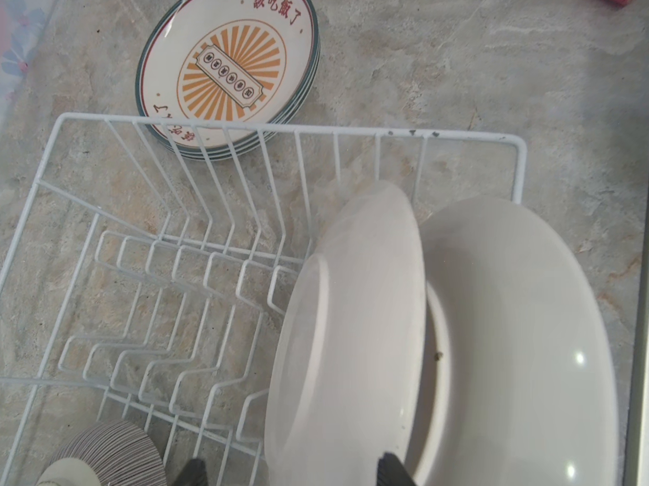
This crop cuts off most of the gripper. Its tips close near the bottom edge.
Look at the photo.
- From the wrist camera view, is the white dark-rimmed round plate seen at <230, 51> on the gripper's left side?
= Yes.
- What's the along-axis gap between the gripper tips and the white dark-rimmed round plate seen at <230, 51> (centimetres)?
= 37.8
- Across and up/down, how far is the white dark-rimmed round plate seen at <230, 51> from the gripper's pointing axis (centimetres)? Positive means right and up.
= -5.2, 11.8
